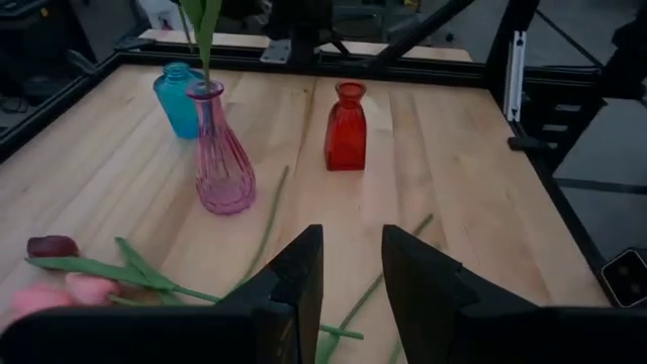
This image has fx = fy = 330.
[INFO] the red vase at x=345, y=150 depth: 42 cm.
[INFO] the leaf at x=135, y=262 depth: 32 cm.
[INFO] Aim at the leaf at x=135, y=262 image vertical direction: Down.
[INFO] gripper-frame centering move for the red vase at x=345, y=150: Right by 1 cm, then down by 5 cm.
